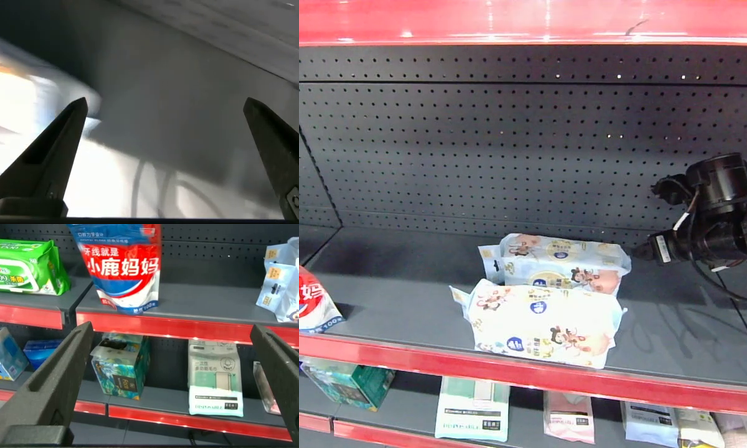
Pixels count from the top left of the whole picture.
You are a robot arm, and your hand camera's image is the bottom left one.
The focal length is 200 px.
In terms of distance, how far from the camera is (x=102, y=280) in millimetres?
399

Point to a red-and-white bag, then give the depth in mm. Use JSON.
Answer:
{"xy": [122, 267], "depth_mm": 376}

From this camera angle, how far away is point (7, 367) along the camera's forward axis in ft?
2.55

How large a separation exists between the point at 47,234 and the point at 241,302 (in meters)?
0.63

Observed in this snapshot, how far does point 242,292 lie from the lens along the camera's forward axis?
0.48 meters

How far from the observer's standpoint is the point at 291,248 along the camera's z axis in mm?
427

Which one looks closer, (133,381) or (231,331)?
(231,331)

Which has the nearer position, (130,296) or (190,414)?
(130,296)

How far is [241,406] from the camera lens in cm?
64.8

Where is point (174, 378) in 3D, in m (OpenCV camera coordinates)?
(0.095, 0.164, 0.774)

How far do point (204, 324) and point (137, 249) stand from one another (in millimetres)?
190

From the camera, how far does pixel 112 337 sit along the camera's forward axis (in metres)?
0.67

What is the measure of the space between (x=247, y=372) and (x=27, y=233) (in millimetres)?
918

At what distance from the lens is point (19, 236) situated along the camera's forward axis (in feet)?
2.28

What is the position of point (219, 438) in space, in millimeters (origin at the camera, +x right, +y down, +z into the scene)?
(331, 483, 939)

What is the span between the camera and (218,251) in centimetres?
60.2

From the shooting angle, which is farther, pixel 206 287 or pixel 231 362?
pixel 231 362

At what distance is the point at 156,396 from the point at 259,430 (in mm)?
351
